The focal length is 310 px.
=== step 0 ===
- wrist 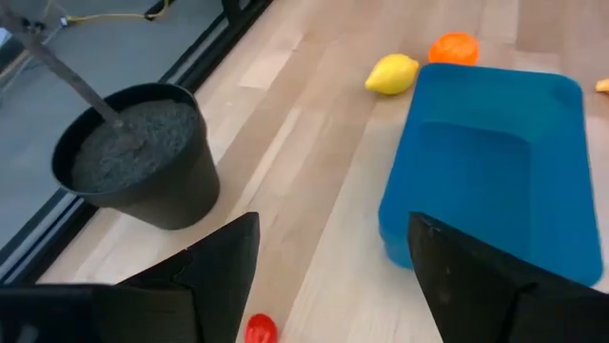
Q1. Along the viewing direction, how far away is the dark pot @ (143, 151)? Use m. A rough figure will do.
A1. 0.25 m

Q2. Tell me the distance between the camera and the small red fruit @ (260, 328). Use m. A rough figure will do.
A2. 0.22 m

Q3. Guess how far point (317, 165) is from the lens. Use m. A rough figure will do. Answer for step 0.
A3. 0.32 m

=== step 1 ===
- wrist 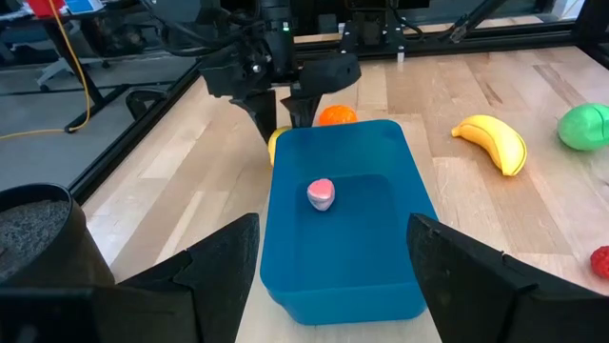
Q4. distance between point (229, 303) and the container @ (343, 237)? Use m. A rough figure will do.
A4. 0.23 m

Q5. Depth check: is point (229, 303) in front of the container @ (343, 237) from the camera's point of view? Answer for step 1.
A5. Yes

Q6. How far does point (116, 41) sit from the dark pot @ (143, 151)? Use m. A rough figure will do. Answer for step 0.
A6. 2.76 m

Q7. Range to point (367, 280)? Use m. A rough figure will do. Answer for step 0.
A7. 0.25 m

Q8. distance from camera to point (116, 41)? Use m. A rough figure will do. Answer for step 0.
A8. 2.41 m

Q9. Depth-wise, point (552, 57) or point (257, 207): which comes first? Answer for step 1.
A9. Point (257, 207)

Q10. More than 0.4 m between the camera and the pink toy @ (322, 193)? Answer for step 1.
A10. No

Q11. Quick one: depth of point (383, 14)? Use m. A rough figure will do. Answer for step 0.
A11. 0.47 m

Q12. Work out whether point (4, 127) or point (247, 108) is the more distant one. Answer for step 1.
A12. Point (4, 127)

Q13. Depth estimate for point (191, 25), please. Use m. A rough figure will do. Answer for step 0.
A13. 2.35 m

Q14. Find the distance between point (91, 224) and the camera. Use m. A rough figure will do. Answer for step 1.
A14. 0.36 m

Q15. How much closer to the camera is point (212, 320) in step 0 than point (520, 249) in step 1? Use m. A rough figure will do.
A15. 0.20 m

